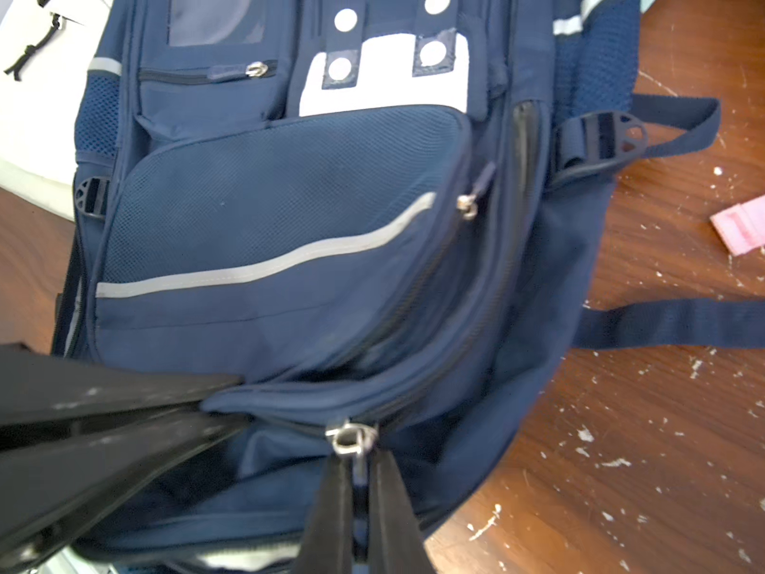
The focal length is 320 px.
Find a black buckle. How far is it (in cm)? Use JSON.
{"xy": [594, 146], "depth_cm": 14.4}
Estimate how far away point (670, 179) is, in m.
0.20
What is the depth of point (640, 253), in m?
0.20
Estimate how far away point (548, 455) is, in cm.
19.2
